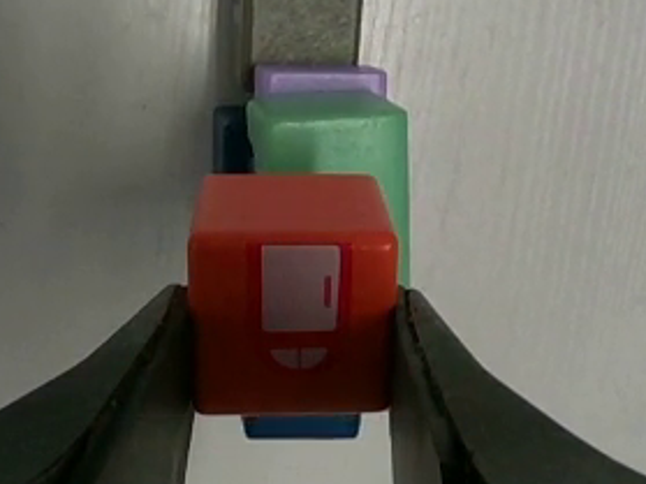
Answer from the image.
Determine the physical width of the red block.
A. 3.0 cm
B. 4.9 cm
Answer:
A
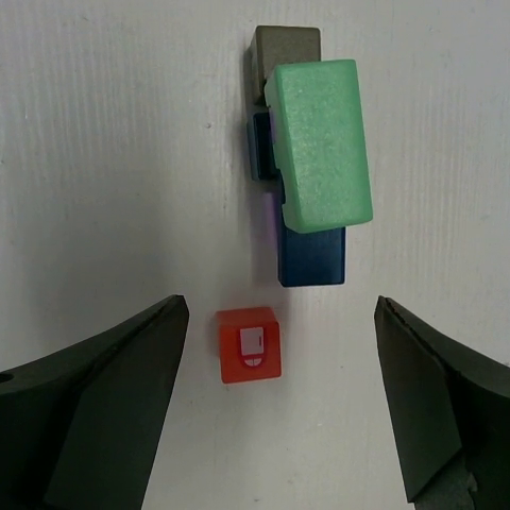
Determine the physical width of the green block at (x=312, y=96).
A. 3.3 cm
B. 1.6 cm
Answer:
A
